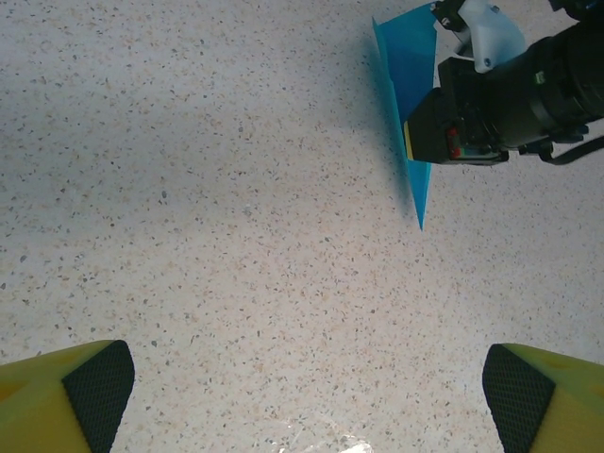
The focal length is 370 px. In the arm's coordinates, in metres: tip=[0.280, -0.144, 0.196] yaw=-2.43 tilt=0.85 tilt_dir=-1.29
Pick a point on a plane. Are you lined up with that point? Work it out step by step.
Plane: pixel (406, 66)
Going straight down, the gripper lands at: (193, 341)
Offset right in the image ~ 0.173 m
Offset up in the image ~ 0.254 m
Image right, in the arm's axes = (cos(yaw), sin(yaw)) = (cos(-2.43), sin(-2.43)) = (-0.757, -0.653)
Image up, in the arm's axes = (-sin(yaw), cos(yaw)) = (0.653, -0.757)
Move = offset right * image right + offset up * image up = 0.173 * (-0.757, -0.653) + 0.254 * (0.653, -0.757) = (0.035, -0.305) m
Target = tip + move = (0.280, -0.144) + (0.035, -0.305) = (0.315, -0.449) m
Length of the move = sqrt(0.035**2 + (-0.305)**2) = 0.307 m
Lined up (within 0.02 m)? 0.307 >= 0.02, so no
